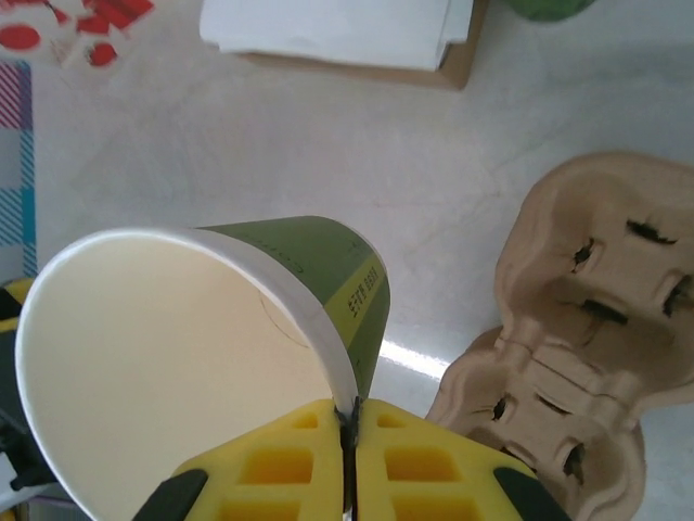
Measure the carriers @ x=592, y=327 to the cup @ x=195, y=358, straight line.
202 mm
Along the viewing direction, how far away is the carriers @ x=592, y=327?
227 mm
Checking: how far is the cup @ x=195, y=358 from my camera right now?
143 mm
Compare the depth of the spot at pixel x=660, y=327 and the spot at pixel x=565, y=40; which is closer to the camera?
The spot at pixel x=660, y=327
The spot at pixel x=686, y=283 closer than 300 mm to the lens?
Yes
